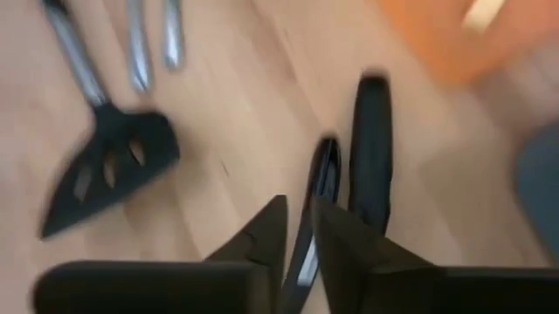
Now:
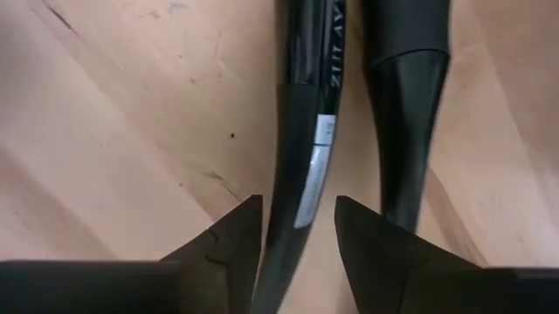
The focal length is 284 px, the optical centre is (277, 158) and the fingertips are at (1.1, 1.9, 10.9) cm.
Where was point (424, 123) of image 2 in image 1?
[380, 222]
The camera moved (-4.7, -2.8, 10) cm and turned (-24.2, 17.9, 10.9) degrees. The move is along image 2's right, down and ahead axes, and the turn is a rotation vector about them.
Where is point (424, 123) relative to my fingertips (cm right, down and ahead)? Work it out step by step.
Match in image 1: (380, 222)
Lens distortion: small
With the camera's turn undone = (380, 222) rotated by (24.2, -17.9, -10.9) degrees = (285, 88)
Disparity in x = 285 − 424 = -139 px
Pixels from centre = 285 − 277 = 8 px
Depth = (focal length × move right − pixels from centre × move ahead) / disparity = (284 × (-4.7) − 8 × 10) / (-139) = (-1334.8 − 80) / (-139) = -1414.8 / (-139) = 10.2 cm
Right of the camera = (x − centre x) × depth / focal length = (424 − 277) × 10.2 / 284 = 5.3 cm
Down from the camera = (y − centre y) × depth / focal length = (123 − 158) × 10.2 / 284 = -1.3 cm
From the fingertips = (right, down, depth) − fingertips = (5.3, -1.3, 10.2) − (1.1, 1.9, 10.9) = (4.2, -3.2, -0.7) cm
Between the fingers? no
